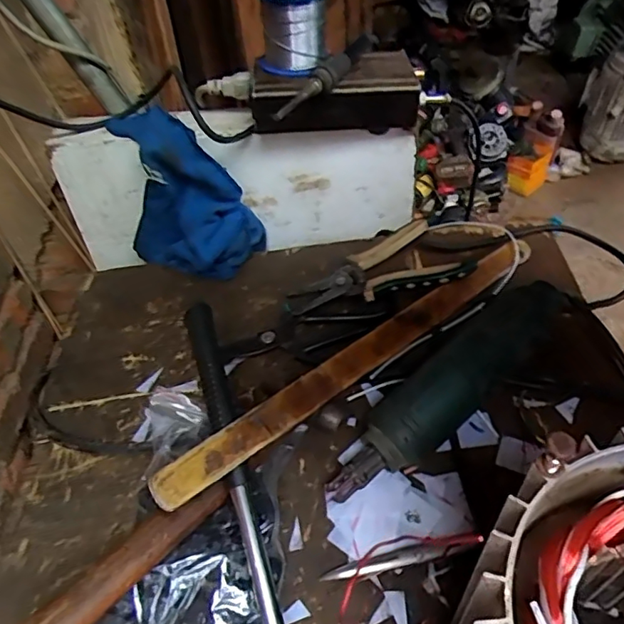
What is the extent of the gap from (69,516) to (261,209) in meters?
0.320

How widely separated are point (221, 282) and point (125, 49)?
0.265 meters

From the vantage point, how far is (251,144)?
497mm

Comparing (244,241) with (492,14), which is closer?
(244,241)

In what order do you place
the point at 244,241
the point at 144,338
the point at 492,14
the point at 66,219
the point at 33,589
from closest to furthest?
1. the point at 33,589
2. the point at 144,338
3. the point at 244,241
4. the point at 66,219
5. the point at 492,14

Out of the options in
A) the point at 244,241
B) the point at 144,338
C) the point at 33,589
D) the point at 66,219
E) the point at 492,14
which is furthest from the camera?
the point at 492,14

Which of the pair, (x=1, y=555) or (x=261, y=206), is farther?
(x=261, y=206)

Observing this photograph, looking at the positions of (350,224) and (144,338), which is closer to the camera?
(144,338)

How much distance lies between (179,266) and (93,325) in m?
0.096

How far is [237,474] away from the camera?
33.9 cm

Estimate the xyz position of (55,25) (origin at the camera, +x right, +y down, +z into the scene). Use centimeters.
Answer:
(-19.3, -21.6, 41.2)

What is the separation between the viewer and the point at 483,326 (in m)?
0.408

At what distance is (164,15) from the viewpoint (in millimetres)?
527

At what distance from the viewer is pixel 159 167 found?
471 mm

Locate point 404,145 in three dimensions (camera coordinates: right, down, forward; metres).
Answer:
(0.086, -0.155, 0.509)

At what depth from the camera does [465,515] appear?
14.57 inches

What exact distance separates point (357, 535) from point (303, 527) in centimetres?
3.7

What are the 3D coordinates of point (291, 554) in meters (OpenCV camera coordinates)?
(-0.013, 0.159, 0.358)

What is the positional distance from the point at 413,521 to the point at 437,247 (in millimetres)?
269

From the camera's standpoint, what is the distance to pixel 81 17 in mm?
462

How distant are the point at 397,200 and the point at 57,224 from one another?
383 mm

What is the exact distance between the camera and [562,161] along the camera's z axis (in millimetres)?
1561

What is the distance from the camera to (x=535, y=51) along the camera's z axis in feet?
5.755
